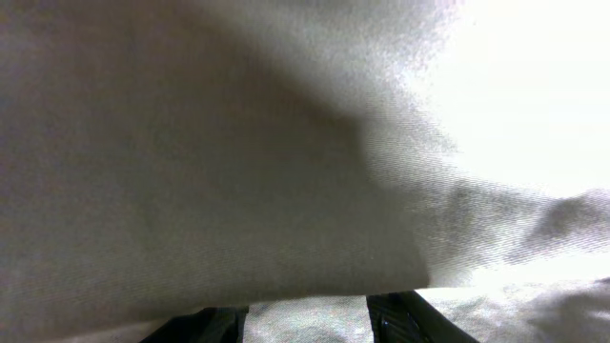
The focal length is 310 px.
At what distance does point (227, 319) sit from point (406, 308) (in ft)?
0.138

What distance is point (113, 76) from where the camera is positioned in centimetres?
7.8

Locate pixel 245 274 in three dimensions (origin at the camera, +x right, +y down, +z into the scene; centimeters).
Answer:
(-1.8, 3.0, 9.0)

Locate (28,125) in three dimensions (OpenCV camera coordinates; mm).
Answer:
(-67, -11, 73)

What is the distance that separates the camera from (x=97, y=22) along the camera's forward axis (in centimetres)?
7.4

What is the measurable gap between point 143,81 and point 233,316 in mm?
65

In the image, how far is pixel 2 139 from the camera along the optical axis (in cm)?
7.1

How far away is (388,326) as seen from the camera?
7.5cm

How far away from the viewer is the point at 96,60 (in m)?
0.076

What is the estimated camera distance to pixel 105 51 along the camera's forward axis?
7.6 centimetres

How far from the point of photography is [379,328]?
3.25 inches

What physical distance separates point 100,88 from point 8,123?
21 millimetres

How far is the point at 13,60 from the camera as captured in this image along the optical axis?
0.233 ft

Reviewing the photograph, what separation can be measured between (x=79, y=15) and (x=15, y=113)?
0.090 ft

